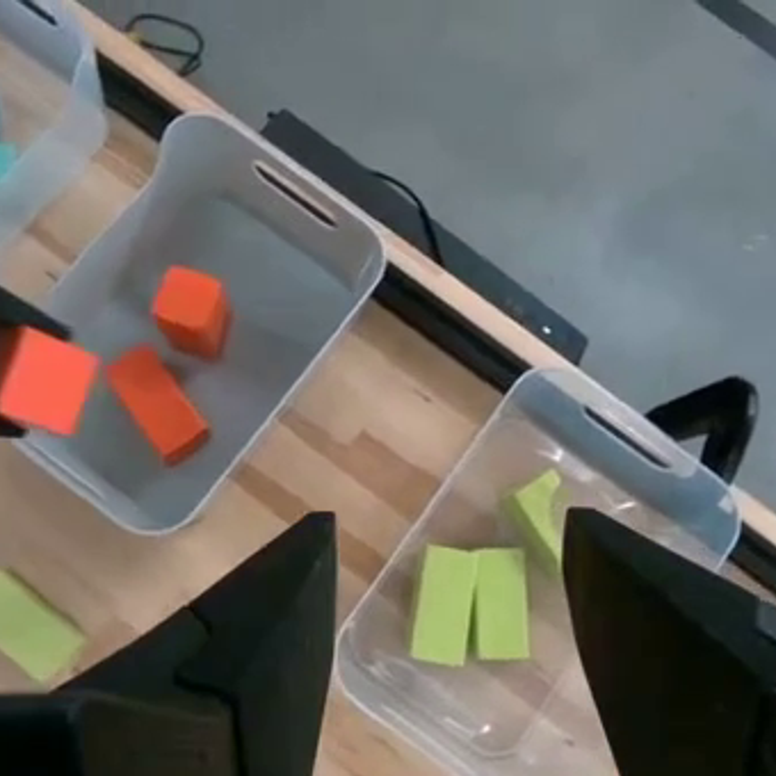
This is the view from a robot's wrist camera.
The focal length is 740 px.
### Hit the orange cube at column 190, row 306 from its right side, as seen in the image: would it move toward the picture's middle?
No

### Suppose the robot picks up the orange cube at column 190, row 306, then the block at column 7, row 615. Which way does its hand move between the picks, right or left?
Left

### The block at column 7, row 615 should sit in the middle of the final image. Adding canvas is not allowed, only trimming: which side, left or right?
Right

